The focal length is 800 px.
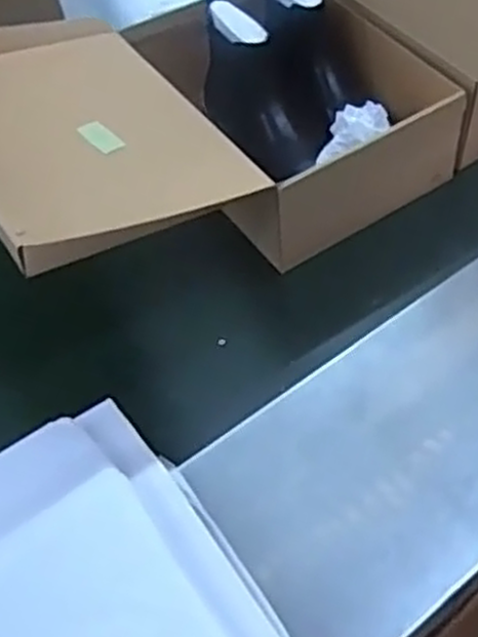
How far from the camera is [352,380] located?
75.0 cm

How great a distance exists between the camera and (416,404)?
2.398 feet

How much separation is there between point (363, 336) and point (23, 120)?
1.297 feet

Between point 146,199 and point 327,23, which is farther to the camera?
point 327,23

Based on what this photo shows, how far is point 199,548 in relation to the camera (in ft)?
2.156

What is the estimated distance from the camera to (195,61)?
98.7cm

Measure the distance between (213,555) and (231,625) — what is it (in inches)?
2.24

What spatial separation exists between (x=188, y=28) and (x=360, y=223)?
326 mm

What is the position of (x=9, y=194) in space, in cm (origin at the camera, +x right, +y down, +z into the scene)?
(-19.8, -11.0, 71.6)

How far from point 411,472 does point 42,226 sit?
1.256 ft

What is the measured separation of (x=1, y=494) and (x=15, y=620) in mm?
109

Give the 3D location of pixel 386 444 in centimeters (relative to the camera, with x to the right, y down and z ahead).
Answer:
(13.2, 11.1, 71.0)

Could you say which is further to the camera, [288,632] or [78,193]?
[78,193]

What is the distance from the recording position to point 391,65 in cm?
91.4

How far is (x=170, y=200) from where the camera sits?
2.487 feet

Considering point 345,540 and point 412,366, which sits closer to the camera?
point 345,540

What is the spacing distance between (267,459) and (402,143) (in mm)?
375

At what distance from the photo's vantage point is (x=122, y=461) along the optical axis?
70.9 centimetres

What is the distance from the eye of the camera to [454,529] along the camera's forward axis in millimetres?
660

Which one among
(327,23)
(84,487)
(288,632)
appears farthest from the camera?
(327,23)

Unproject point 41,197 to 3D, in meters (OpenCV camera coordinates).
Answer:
(-0.173, -0.109, 0.727)

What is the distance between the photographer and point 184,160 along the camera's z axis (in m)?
0.798

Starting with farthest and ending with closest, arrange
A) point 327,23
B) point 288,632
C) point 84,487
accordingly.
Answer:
point 327,23
point 84,487
point 288,632
